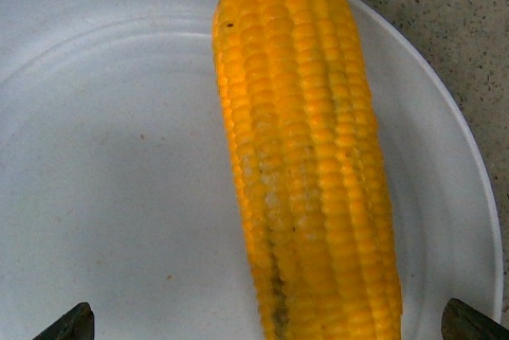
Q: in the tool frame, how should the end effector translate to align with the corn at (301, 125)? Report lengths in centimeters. 1cm to the right and 3cm up.
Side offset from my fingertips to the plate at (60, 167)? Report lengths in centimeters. 7cm to the left, approximately.
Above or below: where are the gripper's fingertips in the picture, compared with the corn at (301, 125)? In the picture, the gripper's fingertips are below the corn at (301, 125).
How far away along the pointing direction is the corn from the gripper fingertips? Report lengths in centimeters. Roughly 4cm.
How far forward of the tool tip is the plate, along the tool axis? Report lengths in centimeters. The plate is 8cm ahead.
